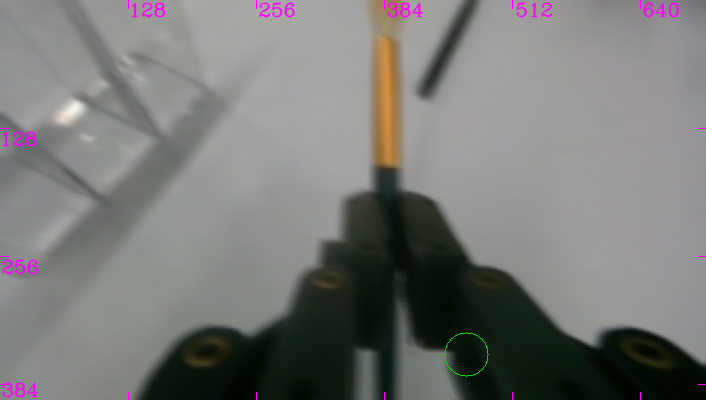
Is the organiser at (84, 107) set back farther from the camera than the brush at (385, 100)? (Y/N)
Y
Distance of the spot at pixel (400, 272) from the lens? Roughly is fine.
91mm
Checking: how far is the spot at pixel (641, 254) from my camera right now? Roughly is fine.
191mm
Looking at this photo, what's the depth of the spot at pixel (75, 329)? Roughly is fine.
145mm
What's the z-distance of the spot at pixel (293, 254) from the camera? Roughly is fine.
170mm
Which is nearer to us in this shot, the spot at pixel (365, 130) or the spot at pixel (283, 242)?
the spot at pixel (283, 242)
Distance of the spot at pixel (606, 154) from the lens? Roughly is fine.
219mm
